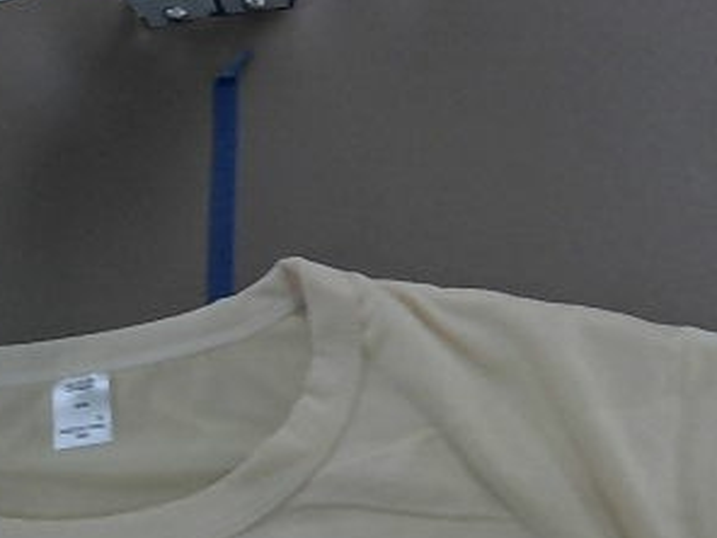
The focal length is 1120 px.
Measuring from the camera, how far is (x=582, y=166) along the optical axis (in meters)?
0.398

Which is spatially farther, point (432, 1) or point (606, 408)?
point (432, 1)

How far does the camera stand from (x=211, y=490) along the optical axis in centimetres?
37.0

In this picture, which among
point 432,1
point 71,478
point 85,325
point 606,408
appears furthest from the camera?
point 432,1

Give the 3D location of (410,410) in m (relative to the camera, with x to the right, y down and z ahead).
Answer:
(0.017, 0.046, 0.369)

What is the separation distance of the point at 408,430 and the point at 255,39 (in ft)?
0.575

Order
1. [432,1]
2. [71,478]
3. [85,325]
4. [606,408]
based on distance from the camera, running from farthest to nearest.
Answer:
[432,1] > [85,325] > [71,478] > [606,408]

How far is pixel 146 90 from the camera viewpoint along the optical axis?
447mm

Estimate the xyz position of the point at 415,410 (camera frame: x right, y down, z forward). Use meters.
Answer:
(0.019, 0.046, 0.369)

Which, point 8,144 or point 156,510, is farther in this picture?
point 8,144

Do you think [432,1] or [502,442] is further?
[432,1]

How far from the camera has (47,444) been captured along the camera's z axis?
388 millimetres

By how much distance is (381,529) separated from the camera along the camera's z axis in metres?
0.355

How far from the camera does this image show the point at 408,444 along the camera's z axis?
1.195 feet

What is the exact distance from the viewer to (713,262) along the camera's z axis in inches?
14.68

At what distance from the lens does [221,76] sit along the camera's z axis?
443 mm

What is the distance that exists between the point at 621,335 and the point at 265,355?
120 millimetres

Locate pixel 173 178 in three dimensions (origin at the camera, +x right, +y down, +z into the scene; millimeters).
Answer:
(-71, -35, 427)

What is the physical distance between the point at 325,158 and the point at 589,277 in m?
0.107

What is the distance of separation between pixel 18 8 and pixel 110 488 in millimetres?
223

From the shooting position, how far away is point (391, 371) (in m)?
0.376

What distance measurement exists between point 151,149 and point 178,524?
0.488 feet

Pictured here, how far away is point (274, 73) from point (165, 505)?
172mm
